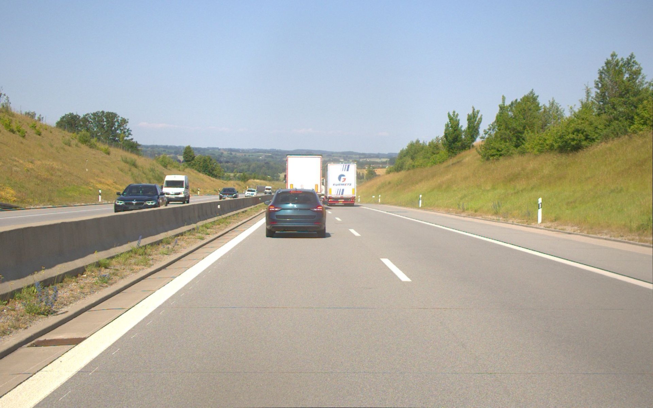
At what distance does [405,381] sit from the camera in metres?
9.13

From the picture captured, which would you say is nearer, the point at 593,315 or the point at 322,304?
the point at 593,315

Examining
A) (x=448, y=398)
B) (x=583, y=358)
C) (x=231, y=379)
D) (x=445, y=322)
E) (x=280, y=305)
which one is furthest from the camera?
(x=280, y=305)

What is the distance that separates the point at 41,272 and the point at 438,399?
338 inches

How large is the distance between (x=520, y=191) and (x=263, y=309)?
60.9 metres

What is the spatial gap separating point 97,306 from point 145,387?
5.99 metres

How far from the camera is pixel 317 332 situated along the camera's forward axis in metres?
12.1

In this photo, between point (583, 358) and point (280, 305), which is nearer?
point (583, 358)

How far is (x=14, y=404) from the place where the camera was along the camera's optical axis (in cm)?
813

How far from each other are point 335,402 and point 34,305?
5875mm

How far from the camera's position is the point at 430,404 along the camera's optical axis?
8211 millimetres

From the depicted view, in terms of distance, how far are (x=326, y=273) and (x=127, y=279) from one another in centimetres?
355

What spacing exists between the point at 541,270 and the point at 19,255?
1021 cm

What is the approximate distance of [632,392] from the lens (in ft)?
28.8

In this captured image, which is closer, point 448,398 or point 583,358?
point 448,398

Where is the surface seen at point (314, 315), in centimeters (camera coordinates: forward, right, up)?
(1370, -11, -135)

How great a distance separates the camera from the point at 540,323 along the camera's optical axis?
13.1 metres

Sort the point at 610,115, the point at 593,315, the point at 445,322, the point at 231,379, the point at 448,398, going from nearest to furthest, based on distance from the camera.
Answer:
the point at 448,398, the point at 231,379, the point at 445,322, the point at 593,315, the point at 610,115

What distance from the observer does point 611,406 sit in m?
8.18

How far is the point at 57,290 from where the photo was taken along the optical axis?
1579 centimetres

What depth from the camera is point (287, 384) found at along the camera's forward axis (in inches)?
353

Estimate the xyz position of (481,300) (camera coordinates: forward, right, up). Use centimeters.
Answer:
(1574, 212, -134)

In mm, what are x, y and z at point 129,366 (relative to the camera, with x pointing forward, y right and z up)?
(9849, -1651, -1398)
